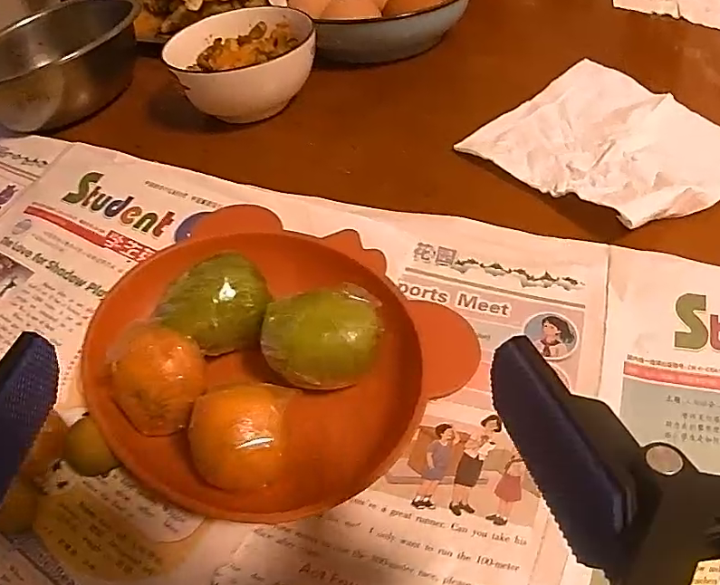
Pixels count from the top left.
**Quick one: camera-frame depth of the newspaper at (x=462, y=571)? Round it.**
Around 7 inches

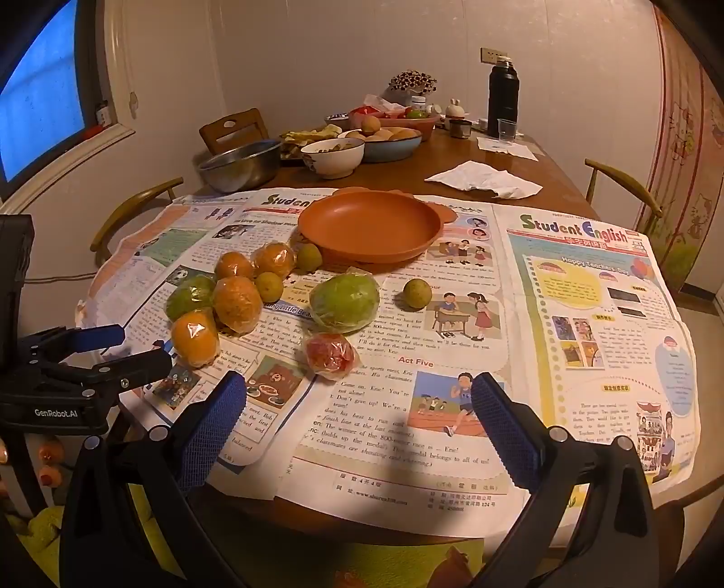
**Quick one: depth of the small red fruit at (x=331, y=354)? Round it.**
Around 7 inches

